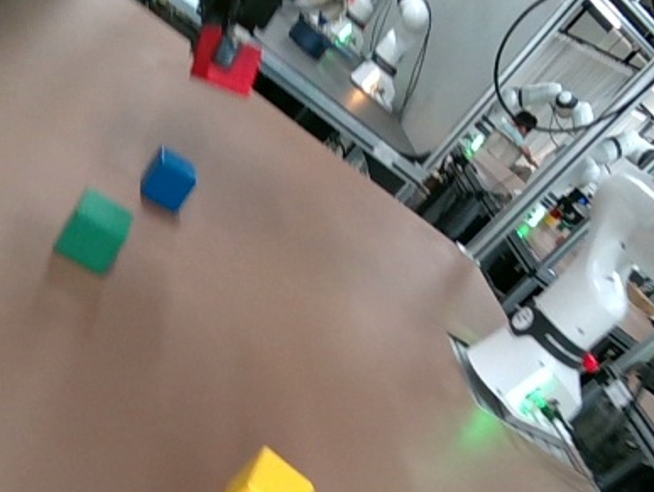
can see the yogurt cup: 0
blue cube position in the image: (x=169, y=180)
